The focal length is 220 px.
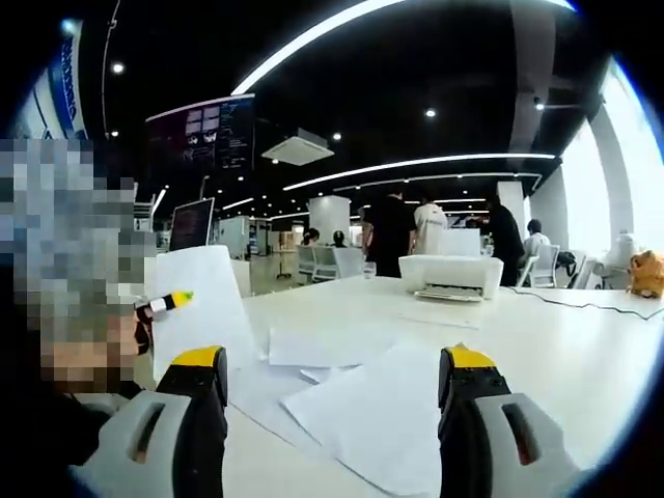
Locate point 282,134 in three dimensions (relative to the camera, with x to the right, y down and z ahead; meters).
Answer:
(-0.772, -1.831, 2.995)

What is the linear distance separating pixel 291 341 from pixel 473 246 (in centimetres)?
93.4

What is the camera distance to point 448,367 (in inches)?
2.98

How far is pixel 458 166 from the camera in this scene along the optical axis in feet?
13.846

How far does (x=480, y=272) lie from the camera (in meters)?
0.668

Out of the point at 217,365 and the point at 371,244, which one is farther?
the point at 371,244

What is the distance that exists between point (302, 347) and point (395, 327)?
0.233 metres

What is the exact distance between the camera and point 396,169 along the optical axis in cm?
485.9

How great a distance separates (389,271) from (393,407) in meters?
2.352

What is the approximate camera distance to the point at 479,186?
4.838 metres

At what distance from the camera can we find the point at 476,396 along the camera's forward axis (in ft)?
0.164

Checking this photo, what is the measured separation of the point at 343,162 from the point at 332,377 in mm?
4689

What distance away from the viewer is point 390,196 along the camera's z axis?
2.455m

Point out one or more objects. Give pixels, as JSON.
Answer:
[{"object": "cable", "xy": [581, 303]}]

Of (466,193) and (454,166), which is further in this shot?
(466,193)

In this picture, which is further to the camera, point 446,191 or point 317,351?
point 446,191

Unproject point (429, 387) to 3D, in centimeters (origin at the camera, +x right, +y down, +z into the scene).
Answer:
(13.8, 19.4, 24.5)

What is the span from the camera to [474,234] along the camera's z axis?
3.020ft
